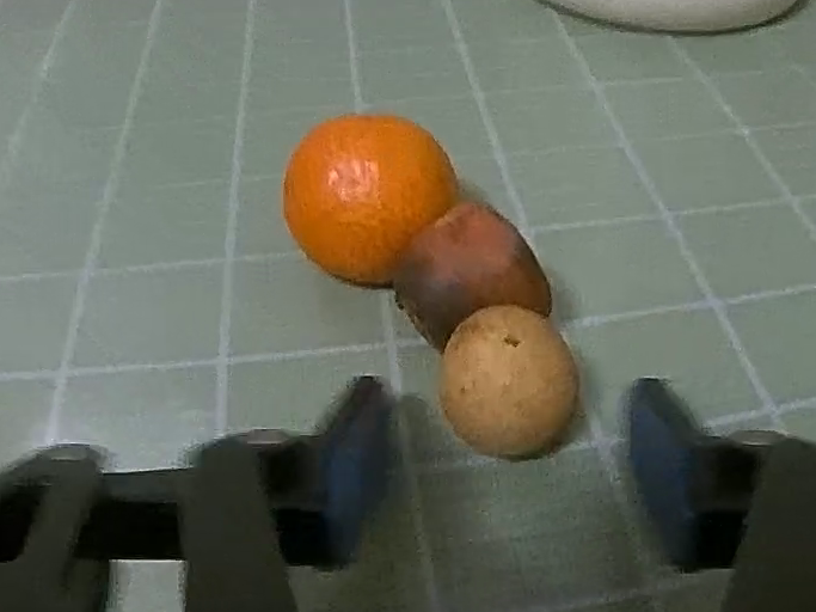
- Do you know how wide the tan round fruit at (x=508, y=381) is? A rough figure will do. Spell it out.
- Twenty-five millimetres
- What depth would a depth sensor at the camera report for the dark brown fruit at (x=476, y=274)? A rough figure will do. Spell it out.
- One hundred sixty-five millimetres
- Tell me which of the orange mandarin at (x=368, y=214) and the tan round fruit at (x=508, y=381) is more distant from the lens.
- The orange mandarin
